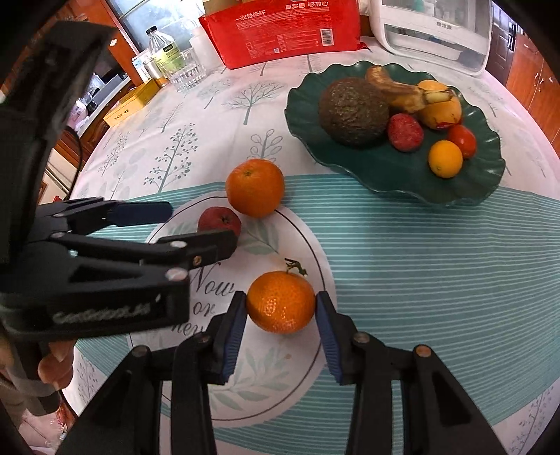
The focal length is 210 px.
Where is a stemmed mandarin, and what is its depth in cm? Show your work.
Location: (281, 302)
Edge pixels: (246, 302), (315, 302)
Size in the image = 315 - 246 = 69 px
Actual size ≈ 3.6 cm
Depth = focal length × actual size / size in the image = 210 × 3.6 / 69 = 11.0 cm
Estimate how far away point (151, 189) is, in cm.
22.9
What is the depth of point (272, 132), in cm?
21.2
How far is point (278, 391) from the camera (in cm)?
11.9
